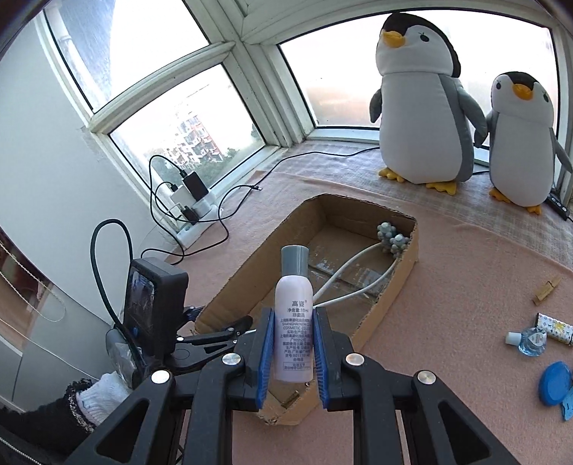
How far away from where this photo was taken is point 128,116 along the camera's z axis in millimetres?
414

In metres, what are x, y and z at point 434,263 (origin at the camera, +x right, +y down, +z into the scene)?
(0.188, 0.035, 0.255)

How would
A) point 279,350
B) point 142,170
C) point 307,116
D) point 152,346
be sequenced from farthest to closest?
1. point 307,116
2. point 142,170
3. point 152,346
4. point 279,350

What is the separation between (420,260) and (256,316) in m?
0.233

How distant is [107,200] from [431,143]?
62.4 cm

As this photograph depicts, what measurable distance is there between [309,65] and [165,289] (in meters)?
0.599

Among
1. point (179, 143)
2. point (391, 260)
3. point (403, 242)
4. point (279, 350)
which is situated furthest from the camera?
point (179, 143)

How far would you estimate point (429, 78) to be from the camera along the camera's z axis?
0.770 feet

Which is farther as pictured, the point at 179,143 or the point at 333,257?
the point at 179,143

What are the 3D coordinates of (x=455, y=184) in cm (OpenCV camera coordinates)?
(28.4, -8.8, 32.0)

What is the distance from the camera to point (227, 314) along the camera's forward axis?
11.66 inches

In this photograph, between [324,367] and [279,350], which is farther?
[279,350]

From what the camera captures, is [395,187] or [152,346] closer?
[152,346]

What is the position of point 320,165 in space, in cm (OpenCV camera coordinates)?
(7.9, -16.1, 54.1)

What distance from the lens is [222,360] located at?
0.242 ft

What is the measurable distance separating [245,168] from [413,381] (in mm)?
658

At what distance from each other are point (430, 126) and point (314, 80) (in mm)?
373

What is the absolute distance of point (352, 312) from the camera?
25.5 centimetres

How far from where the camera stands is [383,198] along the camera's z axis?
1.225 ft

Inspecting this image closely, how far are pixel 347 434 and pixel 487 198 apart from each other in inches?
15.55

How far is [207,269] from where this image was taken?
43.7 centimetres

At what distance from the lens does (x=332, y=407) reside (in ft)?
0.198

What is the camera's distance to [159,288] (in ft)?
0.571
